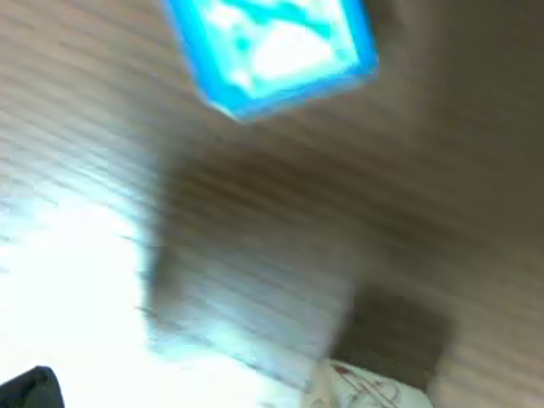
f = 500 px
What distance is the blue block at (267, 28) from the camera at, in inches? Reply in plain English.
That's 3.5 inches.
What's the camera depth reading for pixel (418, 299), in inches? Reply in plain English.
Roughly 4.9 inches.
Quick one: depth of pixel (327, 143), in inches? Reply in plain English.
Somewhere near 4.8 inches.
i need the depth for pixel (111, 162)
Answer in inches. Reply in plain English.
4.8 inches.
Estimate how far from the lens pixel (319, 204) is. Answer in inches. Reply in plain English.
Pixel (319, 204) sits about 4.8 inches away.
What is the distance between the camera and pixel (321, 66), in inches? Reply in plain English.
Looks like 3.5 inches.
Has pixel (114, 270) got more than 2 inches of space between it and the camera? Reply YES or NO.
YES
